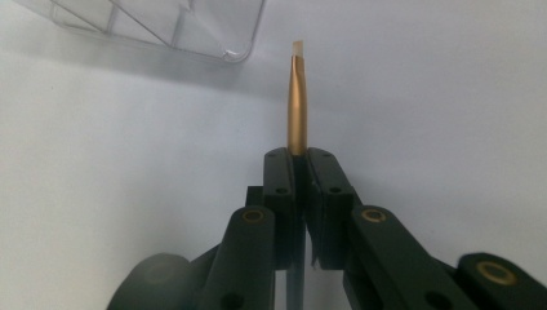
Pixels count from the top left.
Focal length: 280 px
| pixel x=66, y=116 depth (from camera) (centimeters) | 16 |
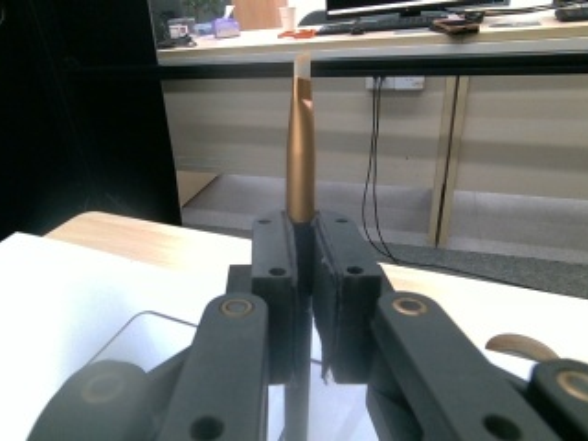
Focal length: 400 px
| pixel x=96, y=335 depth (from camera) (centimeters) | 31 |
